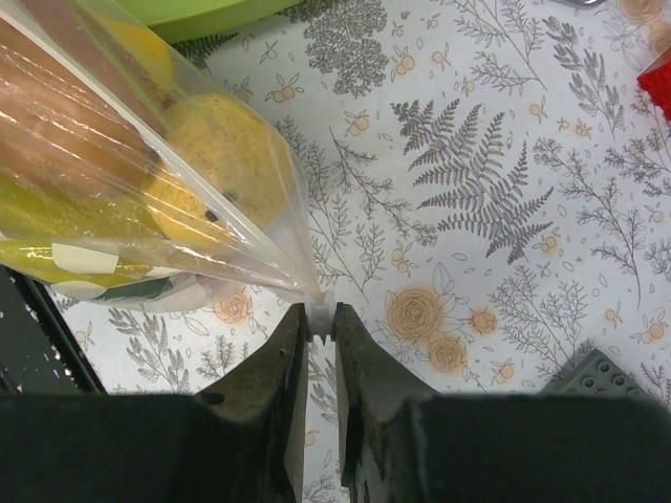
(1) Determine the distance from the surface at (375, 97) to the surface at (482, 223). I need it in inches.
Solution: Roughly 5.1 in in a straight line.
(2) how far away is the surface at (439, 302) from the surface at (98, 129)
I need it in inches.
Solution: About 10.8 in.
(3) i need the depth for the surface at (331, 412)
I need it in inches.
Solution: Around 13.8 in.
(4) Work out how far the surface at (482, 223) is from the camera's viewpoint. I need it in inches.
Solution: Somewhere near 14.2 in.
